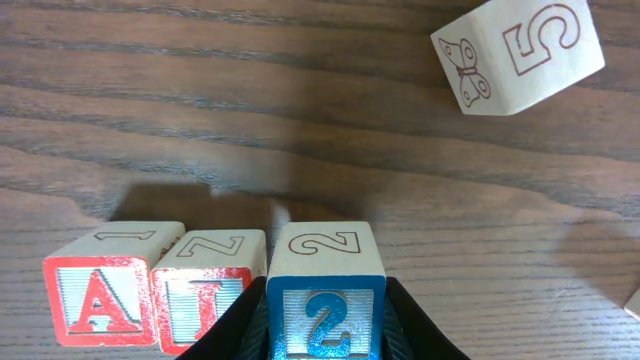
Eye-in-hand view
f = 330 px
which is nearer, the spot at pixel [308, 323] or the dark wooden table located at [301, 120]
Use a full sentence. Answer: Between the spot at pixel [308, 323] and the dark wooden table located at [301, 120], the one closer to the camera is the spot at pixel [308, 323].
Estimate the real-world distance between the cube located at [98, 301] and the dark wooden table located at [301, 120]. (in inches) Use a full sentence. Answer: Taking depth into account, the cube located at [98, 301] and the dark wooden table located at [301, 120] are 3.3 in apart.
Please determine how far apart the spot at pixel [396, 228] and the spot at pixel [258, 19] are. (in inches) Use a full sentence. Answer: The Euclidean distance from the spot at pixel [396, 228] to the spot at pixel [258, 19] measures 3.6 in.
